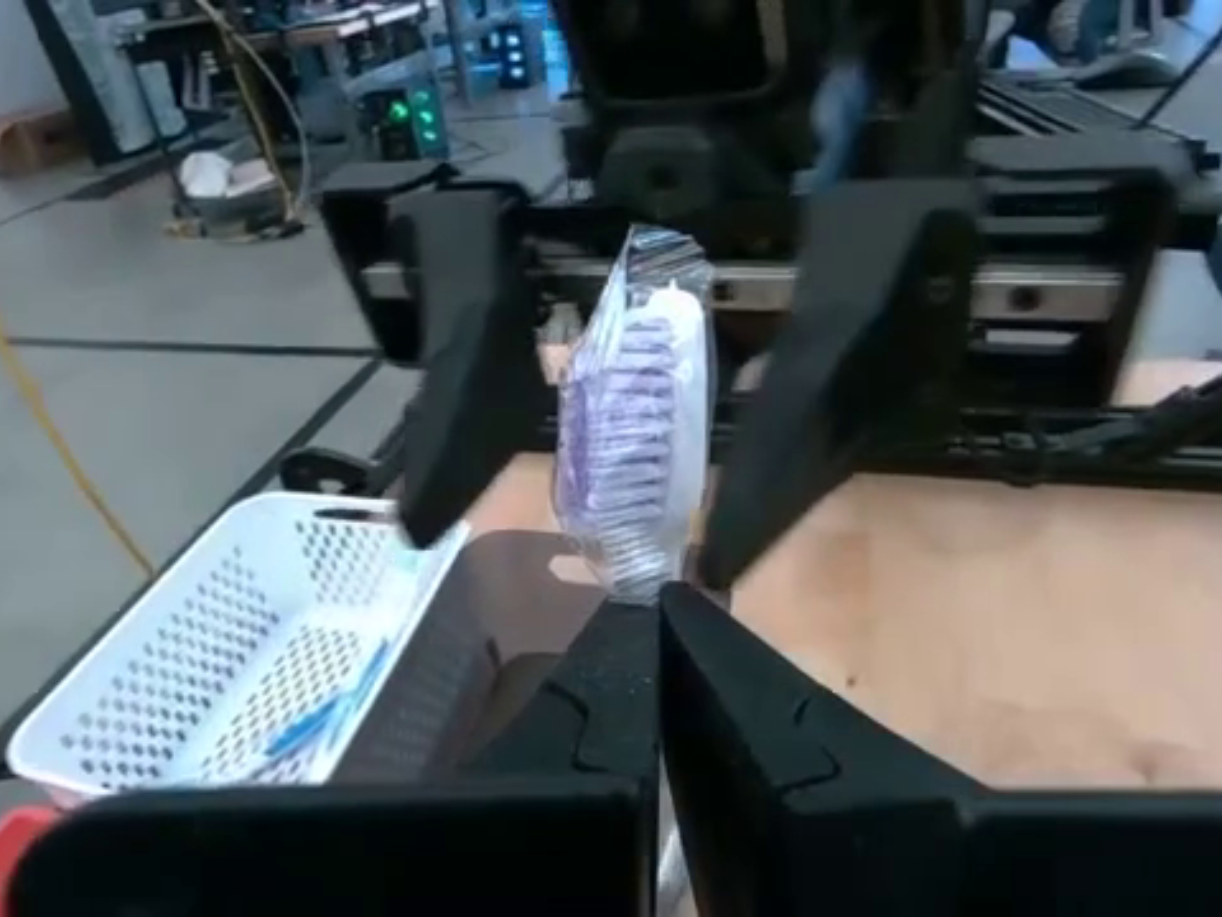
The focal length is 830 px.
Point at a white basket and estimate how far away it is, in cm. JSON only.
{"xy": [299, 587], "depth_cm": 49.1}
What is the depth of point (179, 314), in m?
3.209
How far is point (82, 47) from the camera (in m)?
4.752
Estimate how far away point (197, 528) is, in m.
2.027
